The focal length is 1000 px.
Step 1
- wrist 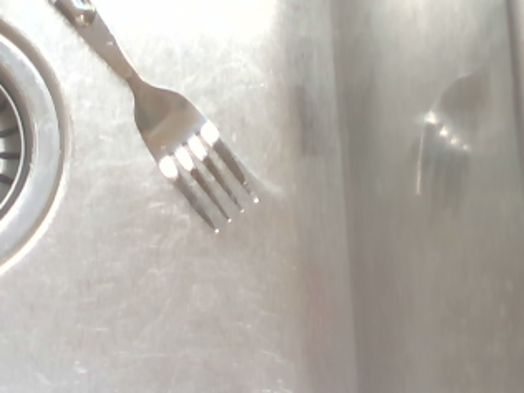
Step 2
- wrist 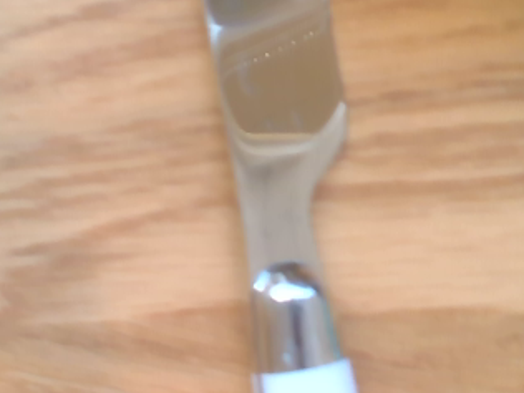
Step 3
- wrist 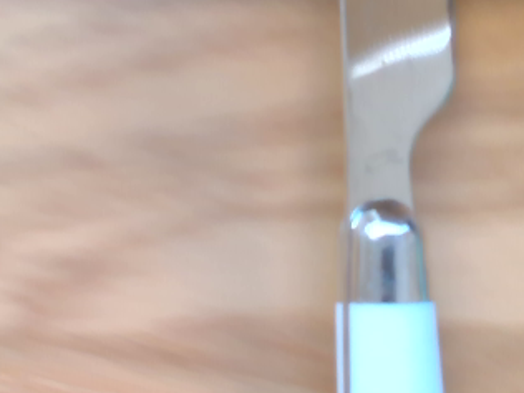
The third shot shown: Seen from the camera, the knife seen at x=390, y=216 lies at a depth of 158 mm.
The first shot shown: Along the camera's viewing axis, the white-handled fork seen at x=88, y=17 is 402 mm out.
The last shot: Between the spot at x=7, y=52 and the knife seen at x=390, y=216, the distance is 65 mm.
